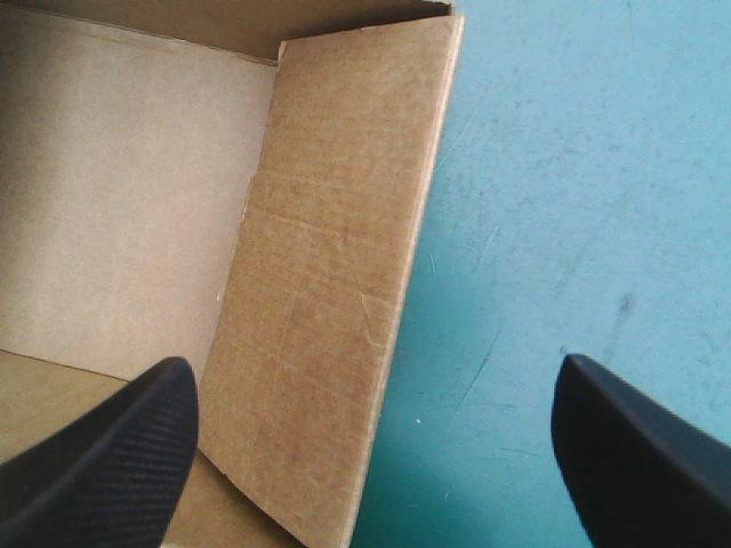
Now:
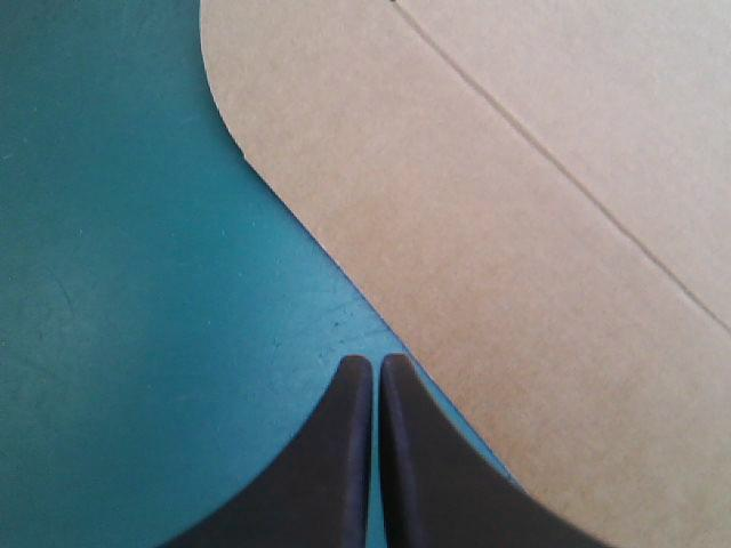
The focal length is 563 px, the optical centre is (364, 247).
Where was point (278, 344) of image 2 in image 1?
out of view
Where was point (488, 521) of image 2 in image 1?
on the gripper
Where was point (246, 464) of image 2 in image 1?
out of view
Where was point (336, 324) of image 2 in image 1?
out of view
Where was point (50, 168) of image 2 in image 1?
out of view
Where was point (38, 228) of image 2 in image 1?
out of view
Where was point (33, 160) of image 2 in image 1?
out of view
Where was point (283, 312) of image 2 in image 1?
out of view
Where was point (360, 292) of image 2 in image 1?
out of view
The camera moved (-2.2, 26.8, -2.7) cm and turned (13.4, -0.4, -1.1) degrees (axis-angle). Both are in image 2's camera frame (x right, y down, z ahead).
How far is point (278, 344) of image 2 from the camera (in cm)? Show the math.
Same point in image 1: out of view, so can't triangulate
Estimated depth: about 24.7 cm
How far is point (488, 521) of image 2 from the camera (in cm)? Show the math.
Same point in image 1: it moves with the camera, so can't triangulate
Estimated depth: about 6.4 cm
